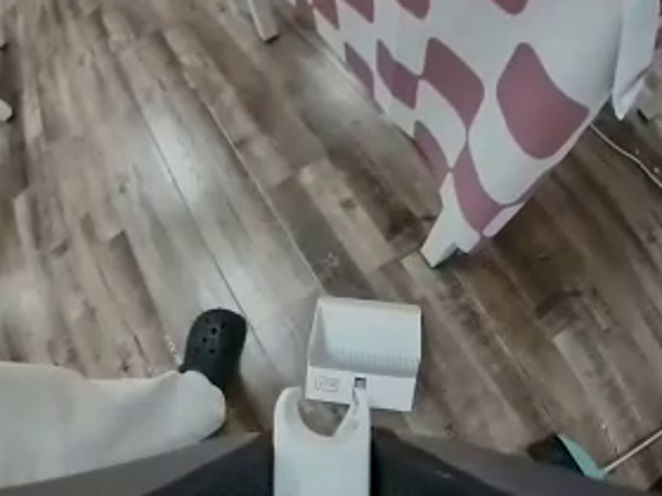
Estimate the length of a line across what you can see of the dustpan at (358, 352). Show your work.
True span ≈ 24.8 cm
Opposite edges: (307, 346), (420, 360)
Span in pixels = √((420 − 307)² + (360 − 346)²) = 114 px
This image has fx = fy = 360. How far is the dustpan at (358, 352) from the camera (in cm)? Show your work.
Depth = focal length × true span ÷ span in pixels = 360 × 24.8 ÷ 114 = 78.3 cm
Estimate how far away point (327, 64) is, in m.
1.01
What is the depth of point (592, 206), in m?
0.81
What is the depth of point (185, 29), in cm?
114.1
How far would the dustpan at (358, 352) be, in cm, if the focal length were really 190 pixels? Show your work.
Depth = focal length × true span ÷ span in pixels = 190 × 24.8 ÷ 114 = 41.3 cm
